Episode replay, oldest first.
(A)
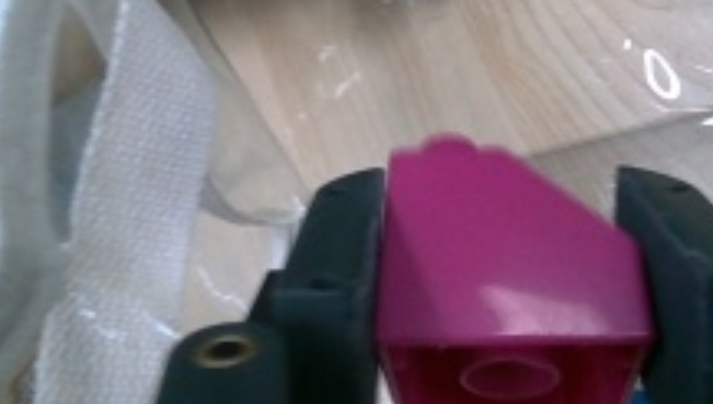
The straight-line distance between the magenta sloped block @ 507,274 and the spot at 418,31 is 24.8 centimeters.
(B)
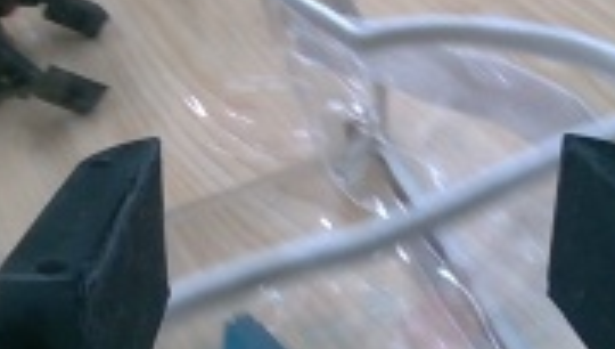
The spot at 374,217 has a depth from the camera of 40.6 centimeters.
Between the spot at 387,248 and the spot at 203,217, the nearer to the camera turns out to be the spot at 387,248.
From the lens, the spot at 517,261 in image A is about 9.1 centimeters away.
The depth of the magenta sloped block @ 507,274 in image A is 9.0 centimeters.
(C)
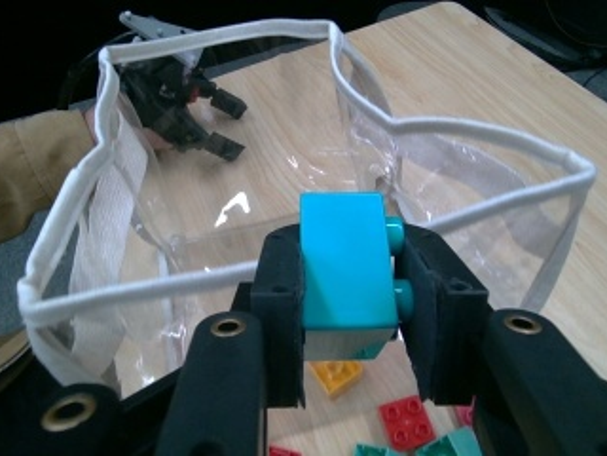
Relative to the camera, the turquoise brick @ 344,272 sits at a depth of 9.2 centimeters.
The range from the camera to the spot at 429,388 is 7.9 centimeters.
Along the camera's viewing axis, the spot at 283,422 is 30.8 centimeters out.
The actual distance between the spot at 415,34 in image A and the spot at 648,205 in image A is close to 24.6 centimeters.
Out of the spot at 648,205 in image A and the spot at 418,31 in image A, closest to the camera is the spot at 648,205 in image A.
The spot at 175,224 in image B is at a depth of 41.1 centimeters.
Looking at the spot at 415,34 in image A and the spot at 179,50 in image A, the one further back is the spot at 415,34 in image A.
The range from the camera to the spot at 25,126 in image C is 41.4 centimeters.
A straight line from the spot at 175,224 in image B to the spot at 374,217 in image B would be 10.9 centimeters long.
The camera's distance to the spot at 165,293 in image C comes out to 14.5 centimeters.
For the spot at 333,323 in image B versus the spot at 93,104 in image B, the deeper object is the spot at 93,104 in image B.
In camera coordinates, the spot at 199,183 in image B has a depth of 42.8 centimeters.
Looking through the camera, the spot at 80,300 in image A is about 14.7 centimeters away.
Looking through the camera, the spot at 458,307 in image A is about 8.8 centimeters away.
